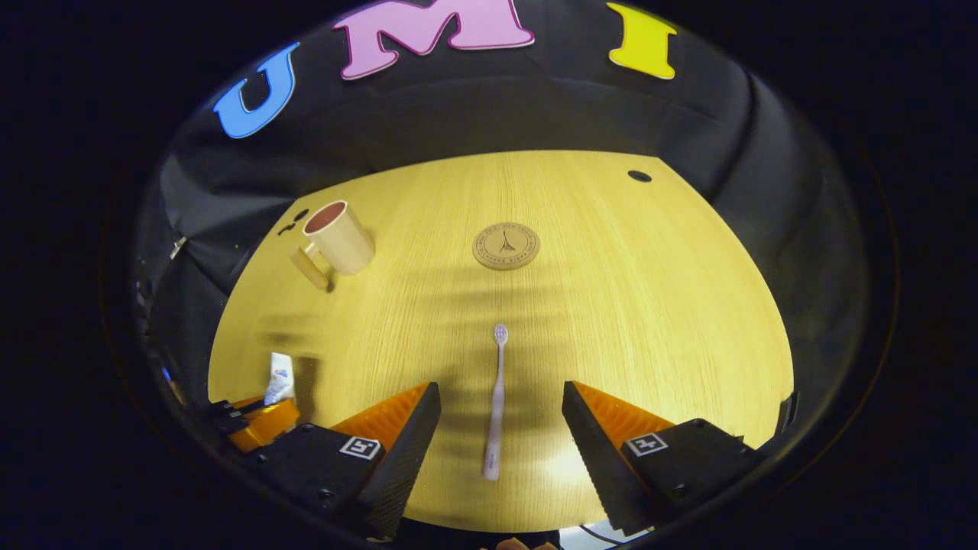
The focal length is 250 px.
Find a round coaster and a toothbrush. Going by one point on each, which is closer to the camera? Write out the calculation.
Round coaster: at (507, 241), depth ≈ 34.1 cm
Toothbrush: at (493, 445), depth ≈ 17.7 cm
Comparison: 17.7 < 34.1
Closer: toothbrush
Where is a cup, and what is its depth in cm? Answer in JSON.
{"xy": [334, 231], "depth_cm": 28.1}
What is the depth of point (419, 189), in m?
0.479
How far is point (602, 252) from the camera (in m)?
0.311
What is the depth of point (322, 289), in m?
0.332
